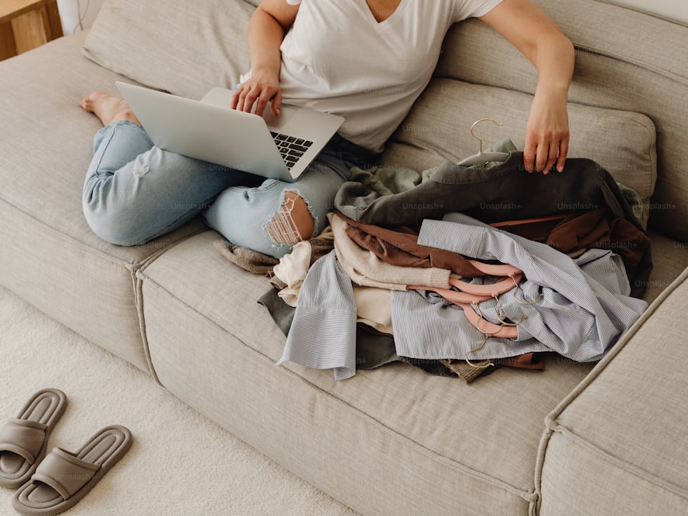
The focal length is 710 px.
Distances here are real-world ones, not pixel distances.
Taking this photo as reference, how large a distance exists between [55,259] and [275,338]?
59cm

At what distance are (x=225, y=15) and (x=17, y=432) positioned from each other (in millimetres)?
1157

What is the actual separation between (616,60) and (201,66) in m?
1.03

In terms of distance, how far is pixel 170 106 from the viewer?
136 centimetres

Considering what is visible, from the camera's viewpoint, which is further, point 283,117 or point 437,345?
point 283,117

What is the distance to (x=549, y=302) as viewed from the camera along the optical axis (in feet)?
3.93

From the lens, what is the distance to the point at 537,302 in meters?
1.22

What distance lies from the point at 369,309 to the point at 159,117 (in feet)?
1.91

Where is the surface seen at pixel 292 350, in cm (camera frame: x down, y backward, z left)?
(16, -123, 9)

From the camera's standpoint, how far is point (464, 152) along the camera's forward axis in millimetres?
1596

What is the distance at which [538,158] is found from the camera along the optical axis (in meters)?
1.29

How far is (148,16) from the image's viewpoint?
1972mm

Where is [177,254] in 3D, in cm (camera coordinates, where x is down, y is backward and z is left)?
(-1, -146, 34)

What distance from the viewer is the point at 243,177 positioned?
161 cm

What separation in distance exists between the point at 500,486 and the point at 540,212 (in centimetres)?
54

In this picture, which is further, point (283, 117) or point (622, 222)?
point (283, 117)

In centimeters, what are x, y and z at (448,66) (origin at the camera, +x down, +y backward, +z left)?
(-45, -168, -25)

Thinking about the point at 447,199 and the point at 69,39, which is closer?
the point at 447,199

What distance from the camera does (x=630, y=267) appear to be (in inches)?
53.6

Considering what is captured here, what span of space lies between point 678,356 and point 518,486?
1.01 ft

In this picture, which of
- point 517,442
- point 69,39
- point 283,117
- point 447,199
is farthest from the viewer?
point 69,39

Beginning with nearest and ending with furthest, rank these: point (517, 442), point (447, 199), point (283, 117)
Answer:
point (517, 442) → point (447, 199) → point (283, 117)

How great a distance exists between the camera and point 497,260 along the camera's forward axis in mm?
1303
